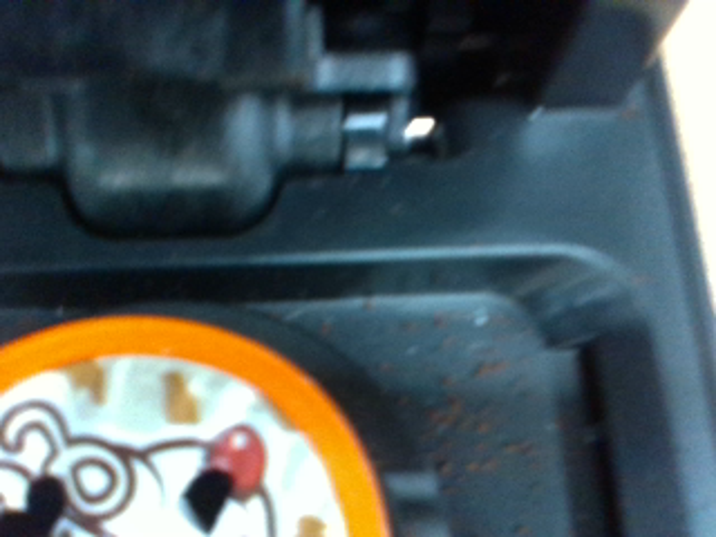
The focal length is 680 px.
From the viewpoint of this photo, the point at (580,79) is 77 millimeters away.
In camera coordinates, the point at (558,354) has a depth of 82 millimeters.
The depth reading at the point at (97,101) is 70 millimeters.
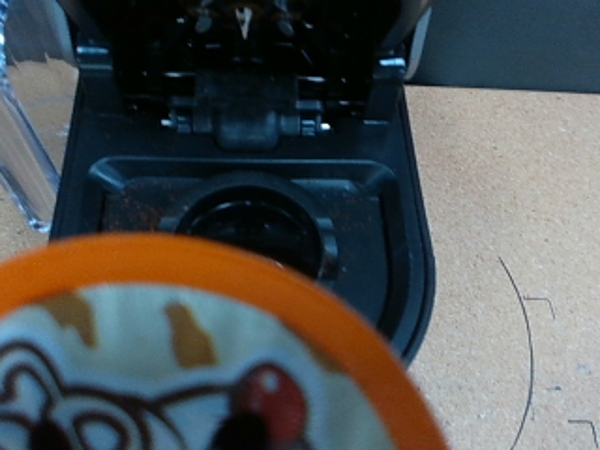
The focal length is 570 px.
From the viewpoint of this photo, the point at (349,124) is 208 millimeters away.
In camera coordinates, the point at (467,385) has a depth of 444 millimeters.
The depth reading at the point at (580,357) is 463 millimeters.
